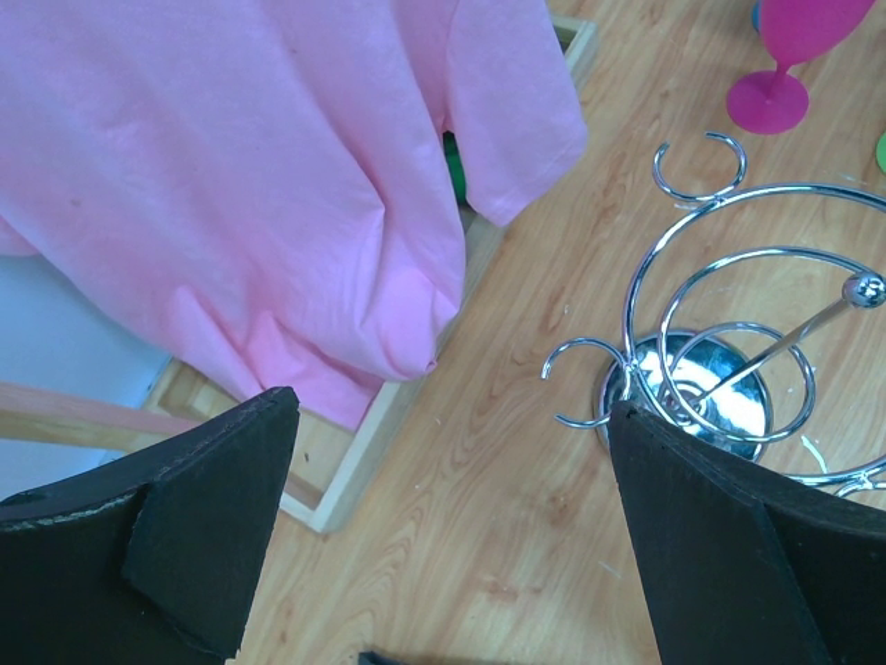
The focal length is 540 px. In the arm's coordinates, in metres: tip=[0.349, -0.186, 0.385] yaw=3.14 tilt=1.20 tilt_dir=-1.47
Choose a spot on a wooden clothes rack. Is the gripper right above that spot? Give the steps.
Wooden clothes rack: pixel (337, 460)
Going straight down, the gripper lands at: (556, 481)
Error right in the picture ≈ -0.212 m
Error up in the picture ≈ 0.017 m
Picture right, in the arm's axes = (cos(yaw), sin(yaw)) = (cos(3.14), sin(3.14)) = (-1.000, 0.002)
Picture up, in the arm's axes = (-sin(yaw), cos(yaw)) = (-0.002, -1.000)
Move = error right × picture right + error up × picture up = -0.212 × (-1.000, 0.002) + 0.017 × (-0.002, -1.000) = (0.212, -0.017) m
Goal = tip + move = (0.349, -0.186) + (0.212, -0.017) = (0.561, -0.203) m
Length of the move = √(0.212² + (-0.017)²) = 0.213 m
Lined up (within 0.02 m)? 0.213 ≥ 0.02, so no
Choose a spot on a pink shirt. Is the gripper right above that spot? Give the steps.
Pink shirt: pixel (226, 166)
Going straight down, the gripper lands at: (556, 481)
Error right in the picture ≈ -0.200 m
Error up in the picture ≈ 0.196 m
Picture right, in the arm's axes = (cos(yaw), sin(yaw)) = (cos(3.14), sin(3.14)) = (-1.000, 0.002)
Picture up, in the arm's axes = (-sin(yaw), cos(yaw)) = (-0.002, -1.000)
Move = error right × picture right + error up × picture up = -0.200 × (-1.000, 0.002) + 0.196 × (-0.002, -1.000) = (0.200, -0.196) m
Goal = tip + move = (0.349, -0.186) + (0.200, -0.196) = (0.549, -0.382) m
Length of the move = √(0.200² + (-0.196)²) = 0.280 m
Lined up (within 0.02 m)? 0.280 ≥ 0.02, so no
